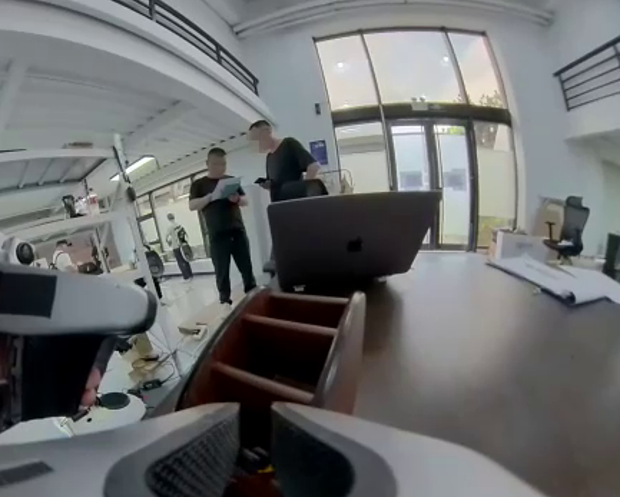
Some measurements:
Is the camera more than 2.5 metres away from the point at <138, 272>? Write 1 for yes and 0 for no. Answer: 0
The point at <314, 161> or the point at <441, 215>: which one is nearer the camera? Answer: The point at <314, 161>, I think.
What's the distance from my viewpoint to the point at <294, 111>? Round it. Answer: The point at <294, 111> sits about 3.6 metres away.
